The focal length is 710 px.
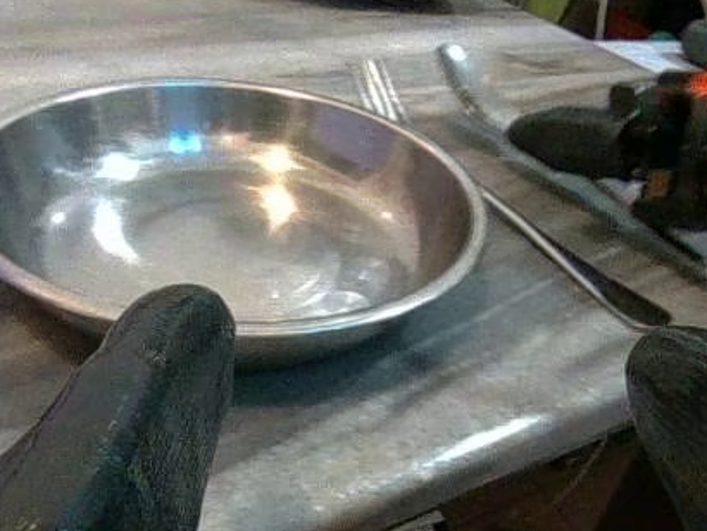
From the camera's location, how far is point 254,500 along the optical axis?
0.535ft

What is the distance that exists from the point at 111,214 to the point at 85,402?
176 mm

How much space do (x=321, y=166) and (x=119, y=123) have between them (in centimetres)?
7.4

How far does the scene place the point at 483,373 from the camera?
210 mm

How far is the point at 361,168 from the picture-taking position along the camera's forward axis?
27.2cm

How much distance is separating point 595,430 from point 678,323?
64 mm

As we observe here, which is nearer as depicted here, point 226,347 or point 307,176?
point 226,347

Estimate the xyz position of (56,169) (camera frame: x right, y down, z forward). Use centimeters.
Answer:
(-9.4, -3.0, 22.9)

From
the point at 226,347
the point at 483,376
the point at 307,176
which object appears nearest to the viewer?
the point at 226,347

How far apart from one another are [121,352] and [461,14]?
0.554m

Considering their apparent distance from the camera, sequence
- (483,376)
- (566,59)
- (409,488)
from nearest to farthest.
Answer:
(409,488), (483,376), (566,59)

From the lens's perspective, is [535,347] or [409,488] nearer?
[409,488]

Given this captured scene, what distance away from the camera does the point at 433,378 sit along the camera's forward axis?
0.205 m

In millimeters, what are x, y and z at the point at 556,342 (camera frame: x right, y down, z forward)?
(67, 25, 227)

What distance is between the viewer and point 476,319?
0.755ft

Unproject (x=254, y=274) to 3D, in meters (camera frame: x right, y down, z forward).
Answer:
(-0.032, 0.003, 0.231)

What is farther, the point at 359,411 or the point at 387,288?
the point at 387,288

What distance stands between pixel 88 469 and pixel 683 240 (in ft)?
0.927

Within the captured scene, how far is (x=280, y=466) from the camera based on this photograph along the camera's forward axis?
172mm

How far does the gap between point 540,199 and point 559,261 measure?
53mm

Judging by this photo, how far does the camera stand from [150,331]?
8.3cm

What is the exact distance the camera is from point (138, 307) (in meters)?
0.091

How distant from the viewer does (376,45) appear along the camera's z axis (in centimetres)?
46.8
